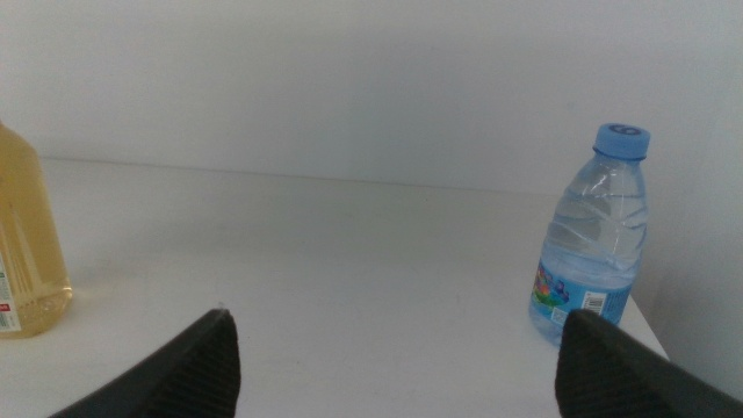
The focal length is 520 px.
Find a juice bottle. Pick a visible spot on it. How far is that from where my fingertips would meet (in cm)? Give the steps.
Where the fingertips would meet: at (396, 353), depth ≈ 11.9 cm
Juice bottle: at (24, 237), depth ≈ 35.6 cm
Ahead = object depth - fingertip depth = 35.6 - 11.9 = 23.7 cm
Right of the fingertips ≈ -23.7 cm
Down from the fingertips ≈ -1.5 cm
Distance = √(ahead² + right² + down²) = √(23.7² + (-23.7)² + (-1.5)²) = 33.6 cm
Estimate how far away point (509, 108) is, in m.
0.598
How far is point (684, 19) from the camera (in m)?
0.545
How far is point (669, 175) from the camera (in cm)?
62.5
